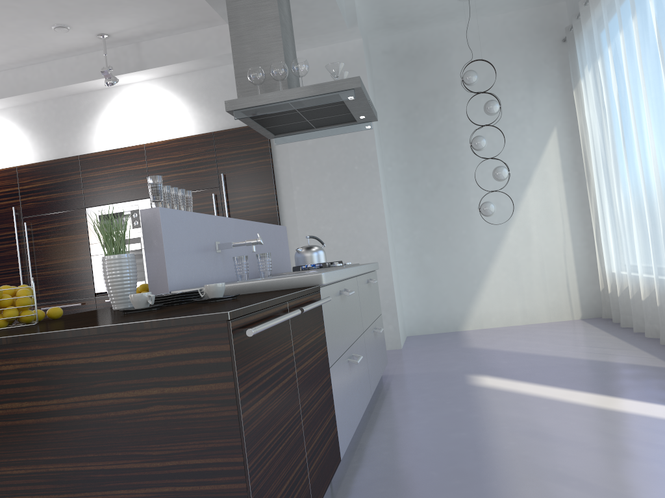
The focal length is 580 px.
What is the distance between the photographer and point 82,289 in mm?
6427

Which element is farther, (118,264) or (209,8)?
(209,8)

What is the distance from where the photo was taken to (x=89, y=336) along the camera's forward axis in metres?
1.51

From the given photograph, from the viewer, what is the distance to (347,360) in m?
2.93

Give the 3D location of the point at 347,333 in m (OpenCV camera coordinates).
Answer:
(0.08, 0.44, 3.01)

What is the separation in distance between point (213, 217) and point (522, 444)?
1.99 meters

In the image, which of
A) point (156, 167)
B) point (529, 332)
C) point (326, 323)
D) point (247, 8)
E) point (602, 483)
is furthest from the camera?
point (156, 167)

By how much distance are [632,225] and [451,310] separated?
2.23 metres

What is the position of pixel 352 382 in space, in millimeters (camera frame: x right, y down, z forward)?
(102, 694, 2980)

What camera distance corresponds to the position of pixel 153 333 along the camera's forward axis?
1.48 metres

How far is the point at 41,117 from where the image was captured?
6.60 m

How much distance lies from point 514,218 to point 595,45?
76.7 inches

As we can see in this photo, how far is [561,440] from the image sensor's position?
2.66m

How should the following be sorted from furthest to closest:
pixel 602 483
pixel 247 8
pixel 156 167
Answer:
pixel 156 167
pixel 247 8
pixel 602 483

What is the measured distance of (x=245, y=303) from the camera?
1.77m

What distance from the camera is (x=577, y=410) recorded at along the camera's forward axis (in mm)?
3075

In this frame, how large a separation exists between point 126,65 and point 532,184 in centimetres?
458

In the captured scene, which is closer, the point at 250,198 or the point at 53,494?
the point at 53,494

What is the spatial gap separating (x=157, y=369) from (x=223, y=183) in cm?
475

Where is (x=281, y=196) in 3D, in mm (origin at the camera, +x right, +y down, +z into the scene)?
(-536, -550, 6060)

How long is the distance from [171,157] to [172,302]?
4310 mm

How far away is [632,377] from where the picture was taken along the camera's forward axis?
11.8ft

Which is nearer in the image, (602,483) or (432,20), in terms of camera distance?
(602,483)
